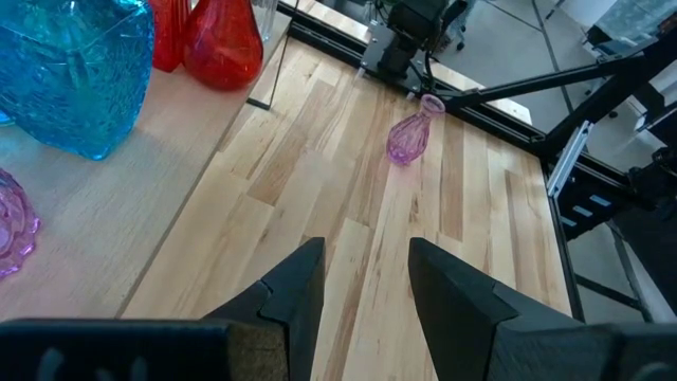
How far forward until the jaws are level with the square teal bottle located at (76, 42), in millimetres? 81 millimetres
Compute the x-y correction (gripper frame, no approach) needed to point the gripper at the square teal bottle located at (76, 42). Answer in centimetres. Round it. 14 centimetres to the left and 7 centimetres up
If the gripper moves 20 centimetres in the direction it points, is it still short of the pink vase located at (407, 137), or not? yes
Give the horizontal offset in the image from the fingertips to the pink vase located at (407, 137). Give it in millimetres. 89 millimetres to the right
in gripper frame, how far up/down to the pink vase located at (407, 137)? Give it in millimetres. 41 millimetres down
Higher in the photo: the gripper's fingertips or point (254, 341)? the gripper's fingertips
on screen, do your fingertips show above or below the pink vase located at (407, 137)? below
